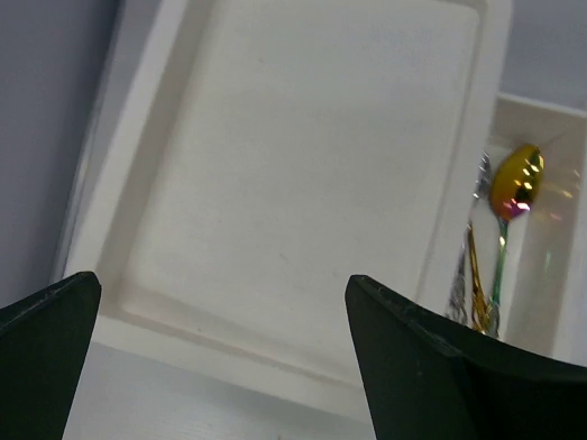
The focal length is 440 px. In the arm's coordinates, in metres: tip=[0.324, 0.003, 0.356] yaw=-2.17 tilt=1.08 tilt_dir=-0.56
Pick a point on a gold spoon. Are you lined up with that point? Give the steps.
Gold spoon: at (517, 180)
Spot straight below the gripper: (241, 297)
Offset right in the image ~ 0.238 m
Offset up in the image ~ 0.111 m
Image right, in the arm's axes = (cos(yaw), sin(yaw)) = (cos(-2.17), sin(-2.17)) = (-0.564, -0.826)
Image up, in the arm's axes = (-sin(yaw), cos(yaw)) = (0.826, -0.564)
Move = offset right * image right + offset up * image up = 0.238 * (-0.564, -0.826) + 0.111 * (0.826, -0.564) = (-0.043, -0.259) m
New position = tip + move = (0.324, 0.003) + (-0.043, -0.259) = (0.281, -0.256) m
Length of the move = sqrt((-0.043)**2 + (-0.259)**2) = 0.263 m
Lined up (within 0.02 m)? 0.263 >= 0.02, so no
